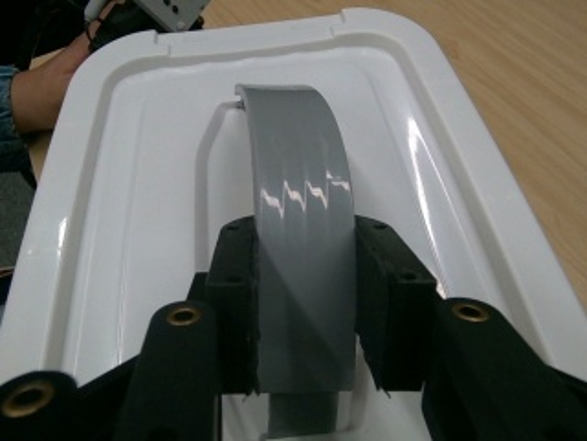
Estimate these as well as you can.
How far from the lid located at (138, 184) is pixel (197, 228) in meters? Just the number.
0.04
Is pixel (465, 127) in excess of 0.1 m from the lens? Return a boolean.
True
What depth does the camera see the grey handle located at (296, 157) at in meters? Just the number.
0.11
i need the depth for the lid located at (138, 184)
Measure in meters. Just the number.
0.21
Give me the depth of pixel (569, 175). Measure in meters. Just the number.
0.33
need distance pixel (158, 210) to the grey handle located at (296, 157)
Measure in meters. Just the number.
0.12
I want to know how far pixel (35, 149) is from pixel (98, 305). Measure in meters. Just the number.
0.25
